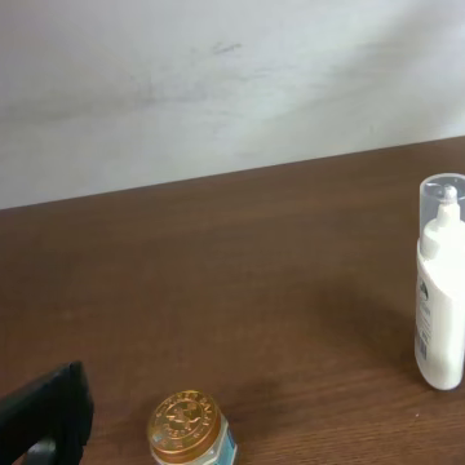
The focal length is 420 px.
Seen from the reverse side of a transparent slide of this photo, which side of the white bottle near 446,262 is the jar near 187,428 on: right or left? right
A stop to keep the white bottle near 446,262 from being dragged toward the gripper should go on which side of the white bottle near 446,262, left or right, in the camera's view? left
